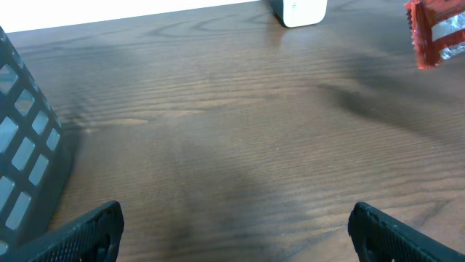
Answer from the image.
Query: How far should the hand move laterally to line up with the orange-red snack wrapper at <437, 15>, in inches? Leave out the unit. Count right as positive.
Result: 6.4
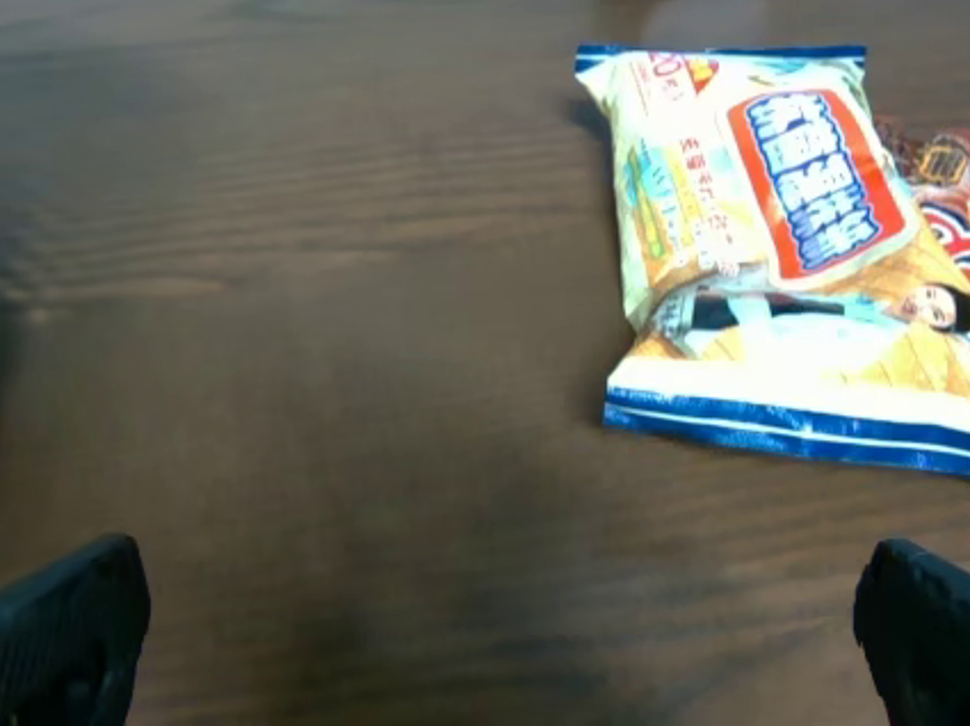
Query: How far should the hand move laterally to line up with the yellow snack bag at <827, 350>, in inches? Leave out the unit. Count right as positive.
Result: 3.7
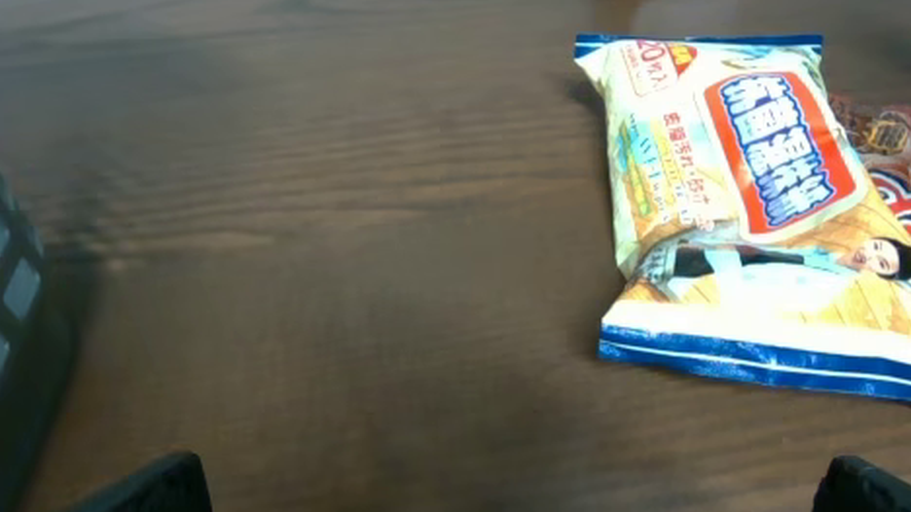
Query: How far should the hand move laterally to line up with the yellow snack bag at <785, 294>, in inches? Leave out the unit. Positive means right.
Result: 3.7
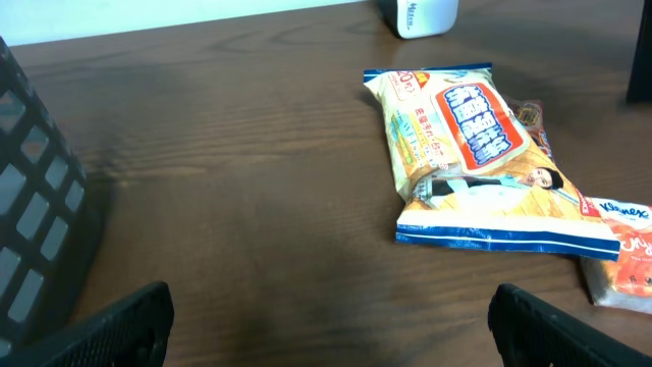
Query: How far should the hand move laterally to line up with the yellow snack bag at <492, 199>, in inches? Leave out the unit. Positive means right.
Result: 4.1
